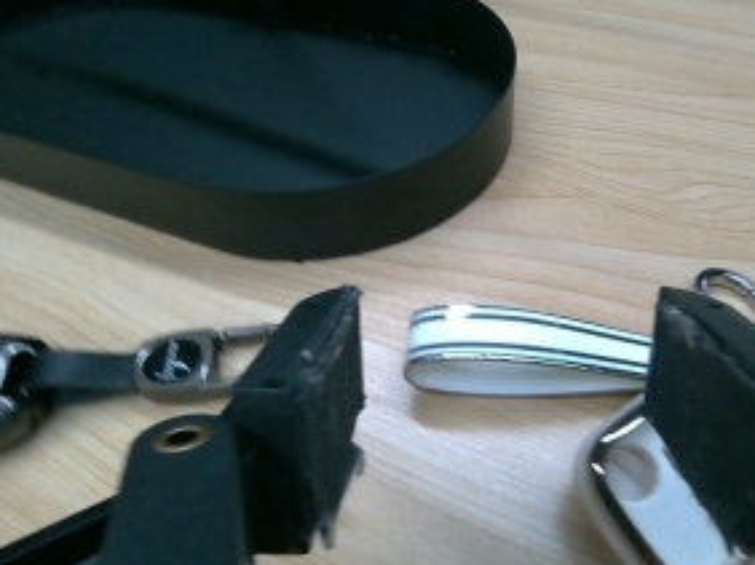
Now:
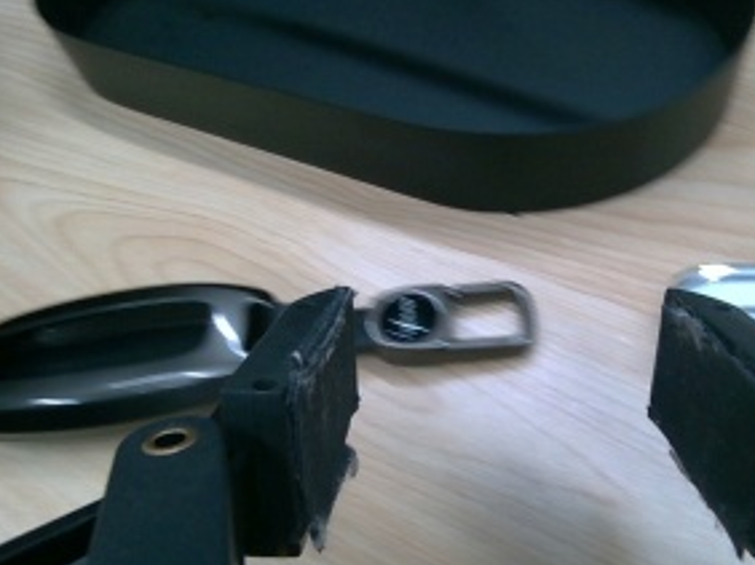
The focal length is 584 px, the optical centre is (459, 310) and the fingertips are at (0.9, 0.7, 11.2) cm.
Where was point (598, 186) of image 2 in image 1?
[378, 234]
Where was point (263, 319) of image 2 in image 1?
[30, 367]
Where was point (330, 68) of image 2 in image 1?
[152, 126]
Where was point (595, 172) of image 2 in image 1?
[376, 222]
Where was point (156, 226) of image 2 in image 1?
out of view
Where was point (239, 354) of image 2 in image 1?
[1, 400]
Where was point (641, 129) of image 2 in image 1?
[414, 179]
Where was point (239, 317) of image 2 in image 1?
[2, 364]
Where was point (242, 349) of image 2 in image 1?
[3, 395]
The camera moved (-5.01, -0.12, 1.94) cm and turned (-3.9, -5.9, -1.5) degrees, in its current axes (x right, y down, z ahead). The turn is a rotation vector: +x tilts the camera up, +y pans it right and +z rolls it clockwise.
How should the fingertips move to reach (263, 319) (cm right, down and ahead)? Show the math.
Match in image 1: (30, 367)
Lens distortion: small
Without the rotation = (30, 367) rotated by (3.9, 5.9, 1.5) degrees = (117, 315)
Shift in x = 117 - 263 = -146 px
Pixels from centre = 117 - 459 = -342 px
Depth = (focal length · move right - pixels from centre · move ahead) / shift = (584 · (-5.01) - (-342) · 1.94) / (-146) = (-2925.84 - (-663.48)) / (-146) = -2262.36 / (-146) = 15.5 cm
Right of the camera = (x - centre x) · depth / focal length = (263 - 459) · 15.5 / 584 = -5.2 cm
Down from the camera = (y - centre y) · depth / focal length = (319 - 310) · 15.5 / 584 = 0.2 cm
From the fingertips = (right, down, depth) - fingertips = (-5.2, 0.2, 15.5) - (0.9, 0.7, 11.2) = (-6.1, -0.5, 4.3) cm
Between the fingers? no
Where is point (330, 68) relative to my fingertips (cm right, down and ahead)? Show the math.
Match in image 1: (152, 126)
Lens distortion: small
Without the rotation = (152, 126) rotated by (3.9, 5.9, 1.5) degrees = (224, 84)
Shift in x = 224 - 330 = -106 px
Pixels from centre = 224 - 459 = -235 px
Depth = (focal length · move right - pixels from centre · move ahead) / shift = (584 · (-5.01) - (-235) · 1.94) / (-106) = (-2925.84 - (-455.9)) / (-106) = -2469.94 / (-106) = 23.3 cm
Right of the camera = (x - centre x) · depth / focal length = (330 - 459) · 23.3 / 584 = -5.1 cm
Down from the camera = (y - centre y) · depth / focal length = (68 - 310) · 23.3 / 584 = -9.7 cm
From the fingertips = (right, down, depth) - fingertips = (-5.1, -9.7, 23.3) - (0.9, 0.7, 11.2) = (-6.0, -10.4, 12.1) cm
Between the fingers? no
